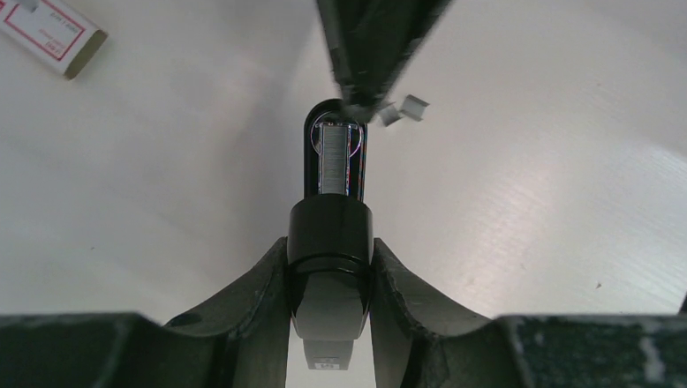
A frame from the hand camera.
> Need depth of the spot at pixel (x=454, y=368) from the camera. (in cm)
Roughly 4.8 cm.
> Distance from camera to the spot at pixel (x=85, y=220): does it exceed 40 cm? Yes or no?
No.
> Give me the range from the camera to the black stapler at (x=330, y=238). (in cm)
Roughly 10.8 cm.
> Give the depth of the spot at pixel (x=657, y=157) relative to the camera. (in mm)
Roughly 300 mm.
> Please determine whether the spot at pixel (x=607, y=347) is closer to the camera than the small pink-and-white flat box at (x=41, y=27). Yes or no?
Yes.
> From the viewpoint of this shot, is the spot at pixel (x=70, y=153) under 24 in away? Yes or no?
Yes.
